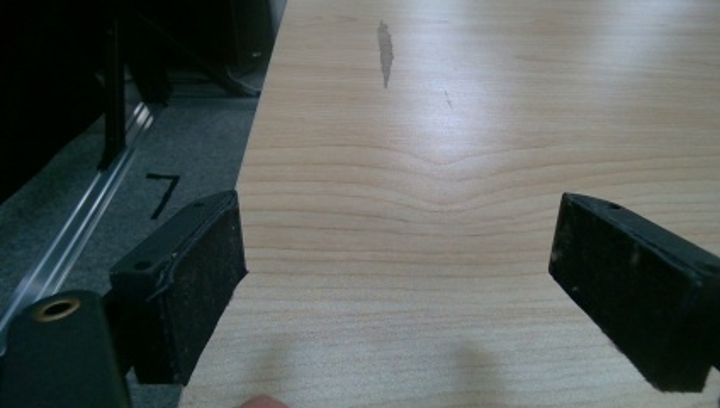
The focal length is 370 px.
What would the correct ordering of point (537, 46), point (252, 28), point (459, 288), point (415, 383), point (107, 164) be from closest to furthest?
point (415, 383), point (459, 288), point (537, 46), point (107, 164), point (252, 28)

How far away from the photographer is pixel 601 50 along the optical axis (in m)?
0.282

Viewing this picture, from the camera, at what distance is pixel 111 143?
107.0cm

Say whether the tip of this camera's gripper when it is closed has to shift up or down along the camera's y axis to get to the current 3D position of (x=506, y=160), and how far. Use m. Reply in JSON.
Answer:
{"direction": "up", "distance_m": 0.031}

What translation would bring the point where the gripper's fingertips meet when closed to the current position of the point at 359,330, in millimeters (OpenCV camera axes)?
(-10, 39, 21)

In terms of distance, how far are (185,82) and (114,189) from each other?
0.507 m

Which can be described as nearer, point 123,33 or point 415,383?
point 415,383

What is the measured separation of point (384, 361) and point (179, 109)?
1.351m

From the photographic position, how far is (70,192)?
3.289ft

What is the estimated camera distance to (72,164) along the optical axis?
1.074m

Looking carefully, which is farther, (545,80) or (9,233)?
(9,233)

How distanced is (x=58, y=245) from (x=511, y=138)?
3.556 feet

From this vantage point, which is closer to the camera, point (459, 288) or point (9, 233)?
point (459, 288)

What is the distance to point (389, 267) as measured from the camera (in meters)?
0.152

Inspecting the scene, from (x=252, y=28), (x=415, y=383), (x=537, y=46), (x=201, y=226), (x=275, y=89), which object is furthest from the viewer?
(x=252, y=28)

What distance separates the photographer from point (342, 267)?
0.498 ft

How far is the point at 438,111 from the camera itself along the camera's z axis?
0.224 m

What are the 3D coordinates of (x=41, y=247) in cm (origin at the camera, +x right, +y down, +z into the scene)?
(-77.8, 10.5, 89.2)

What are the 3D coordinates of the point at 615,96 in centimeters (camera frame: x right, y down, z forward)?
(16.8, -7.1, 24.0)

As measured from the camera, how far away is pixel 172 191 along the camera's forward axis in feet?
3.338

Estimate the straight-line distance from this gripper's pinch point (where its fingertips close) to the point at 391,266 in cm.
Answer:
4.3

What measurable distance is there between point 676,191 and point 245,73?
1.322m

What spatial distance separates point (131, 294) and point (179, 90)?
4.864ft

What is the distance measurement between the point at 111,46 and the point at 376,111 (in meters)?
1.086

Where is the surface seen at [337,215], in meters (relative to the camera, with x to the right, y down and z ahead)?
(-0.011, 0.005, 0.169)

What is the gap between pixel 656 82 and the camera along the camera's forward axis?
253mm

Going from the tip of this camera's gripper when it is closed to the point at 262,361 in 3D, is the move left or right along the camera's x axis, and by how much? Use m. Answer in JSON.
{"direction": "left", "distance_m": 0.043}
